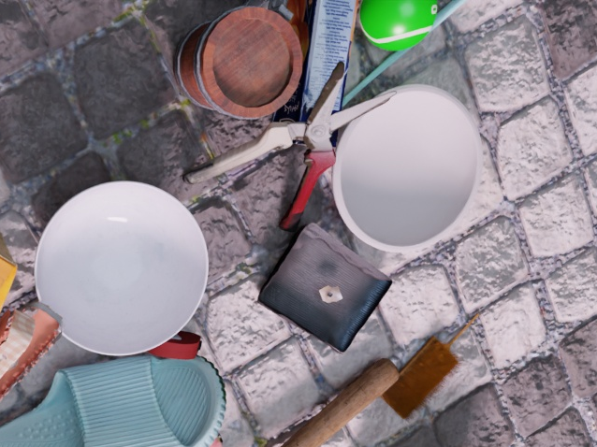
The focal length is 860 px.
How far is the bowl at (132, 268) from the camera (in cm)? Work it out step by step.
Opposite edges: (121, 181), (121, 356)
Physical span across the line of sight ≈ 14.9 cm
Apparent span = 356 - 181 = 175 px
Depth = focal length * physical span / apparent span = 860 * 14.9 / 175 = 73.2 cm
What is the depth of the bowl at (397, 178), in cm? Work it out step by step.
Opposite edges: (406, 85), (405, 250)
Physical span across the line of sight ≈ 15.2 cm
Apparent span = sqrt((406 - 405)^2 + (250 - 85)^2) = 165 px
Depth = focal length * physical span / apparent span = 860 * 15.2 / 165 = 79.2 cm
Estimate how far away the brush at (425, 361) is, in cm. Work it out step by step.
Opposite edges: (476, 312), (392, 409)
Physical span across the line of sight ≈ 13.0 cm
Apparent span = sqrt((476 - 392)^2 + (409 - 312)^2) = 128 px
Depth = focal length * physical span / apparent span = 860 * 13.0 / 128 = 87.3 cm
